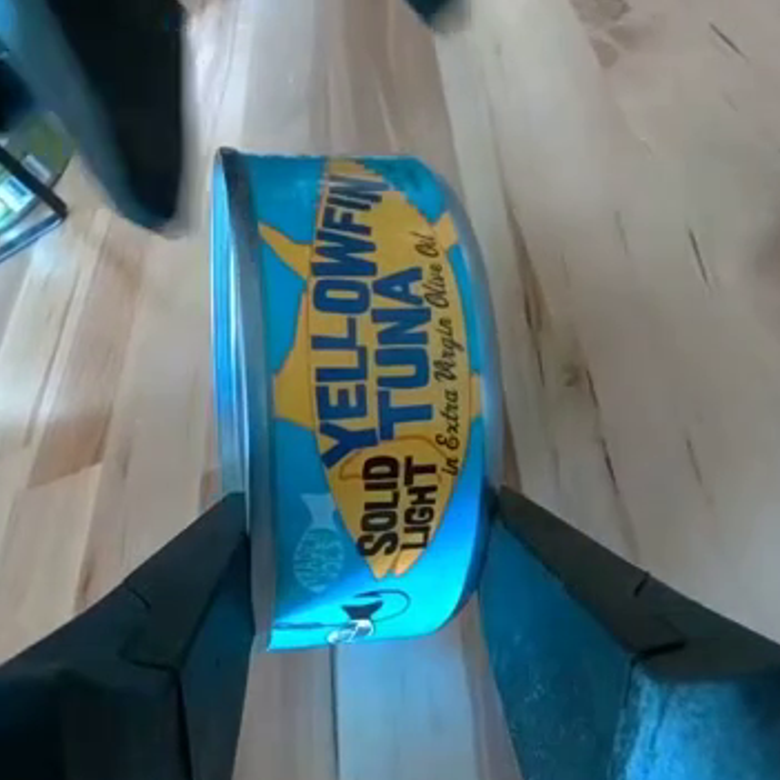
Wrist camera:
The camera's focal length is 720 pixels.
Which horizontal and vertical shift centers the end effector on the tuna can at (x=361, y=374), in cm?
left by 0; up by 3
